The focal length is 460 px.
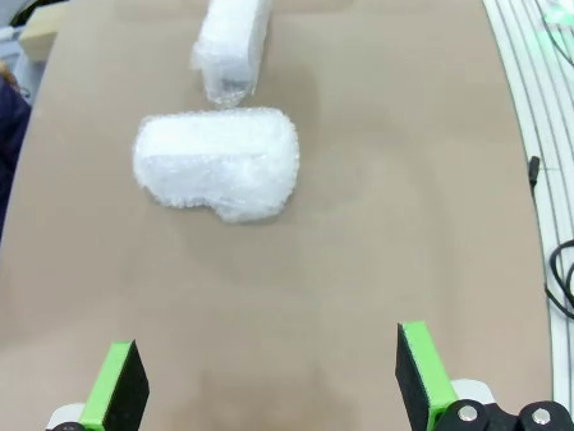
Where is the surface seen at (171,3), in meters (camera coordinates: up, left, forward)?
(0.290, 0.155, 0.576)

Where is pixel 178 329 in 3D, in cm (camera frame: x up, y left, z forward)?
(-11.0, 10.4, 43.1)

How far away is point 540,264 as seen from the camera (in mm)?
440

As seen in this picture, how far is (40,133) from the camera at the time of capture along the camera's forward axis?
0.513 m

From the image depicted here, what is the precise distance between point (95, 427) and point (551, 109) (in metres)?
0.768

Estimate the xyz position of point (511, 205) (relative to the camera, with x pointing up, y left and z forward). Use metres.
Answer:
(0.011, -0.243, 0.463)

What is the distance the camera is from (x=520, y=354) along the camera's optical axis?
41.0 cm

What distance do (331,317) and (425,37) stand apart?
36.3cm

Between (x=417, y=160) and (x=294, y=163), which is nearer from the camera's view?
(x=294, y=163)

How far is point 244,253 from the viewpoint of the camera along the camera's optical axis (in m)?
0.455

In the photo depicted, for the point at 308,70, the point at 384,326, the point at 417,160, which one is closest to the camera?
the point at 384,326

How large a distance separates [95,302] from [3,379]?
14.2 centimetres

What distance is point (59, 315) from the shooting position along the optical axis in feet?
1.434

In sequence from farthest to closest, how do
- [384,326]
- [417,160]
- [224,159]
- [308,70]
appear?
[308,70] → [417,160] → [384,326] → [224,159]

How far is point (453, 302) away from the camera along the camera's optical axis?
1.415 feet

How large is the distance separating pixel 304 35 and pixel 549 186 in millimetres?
411

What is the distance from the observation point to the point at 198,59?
0.464 meters

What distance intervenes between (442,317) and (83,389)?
0.361 m

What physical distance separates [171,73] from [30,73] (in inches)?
54.19

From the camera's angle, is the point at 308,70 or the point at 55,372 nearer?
the point at 55,372

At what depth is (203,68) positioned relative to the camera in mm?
471

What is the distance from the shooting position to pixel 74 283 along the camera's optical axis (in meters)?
0.449
